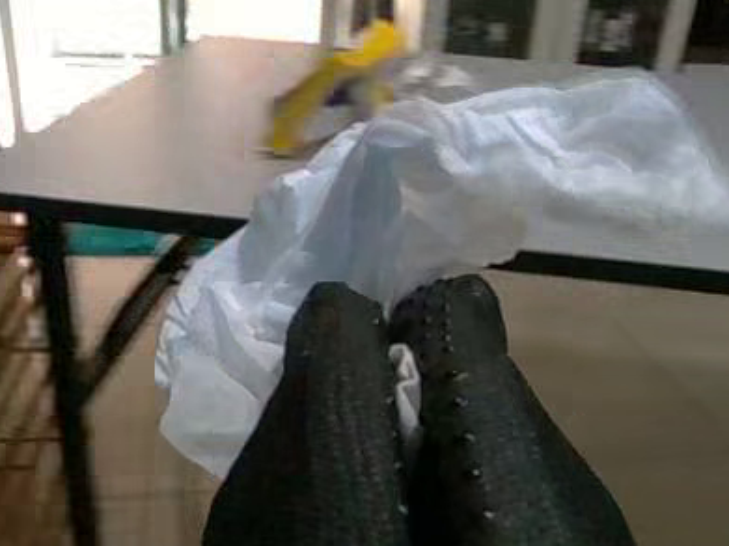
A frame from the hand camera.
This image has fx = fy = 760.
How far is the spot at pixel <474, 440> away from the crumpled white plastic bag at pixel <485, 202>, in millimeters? 43 mm
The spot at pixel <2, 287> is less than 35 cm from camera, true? no
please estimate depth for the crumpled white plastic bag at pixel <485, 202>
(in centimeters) 10.0 cm
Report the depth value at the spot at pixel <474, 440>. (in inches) 2.5 in
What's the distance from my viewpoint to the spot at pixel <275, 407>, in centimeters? 6.9 cm
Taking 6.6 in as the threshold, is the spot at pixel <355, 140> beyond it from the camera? no
